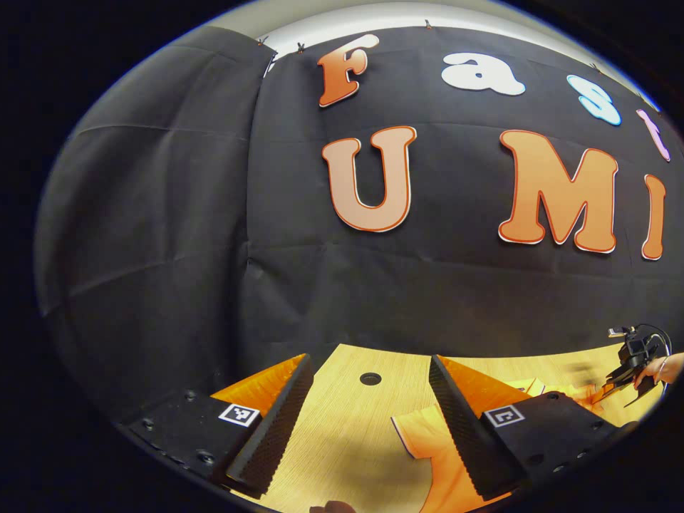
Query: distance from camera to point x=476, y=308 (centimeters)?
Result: 51.3
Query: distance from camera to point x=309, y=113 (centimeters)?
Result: 64.2
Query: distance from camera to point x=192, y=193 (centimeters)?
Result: 51.9
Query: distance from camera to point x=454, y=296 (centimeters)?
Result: 53.9
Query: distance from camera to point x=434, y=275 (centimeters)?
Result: 55.3
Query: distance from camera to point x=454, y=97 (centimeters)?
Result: 39.4
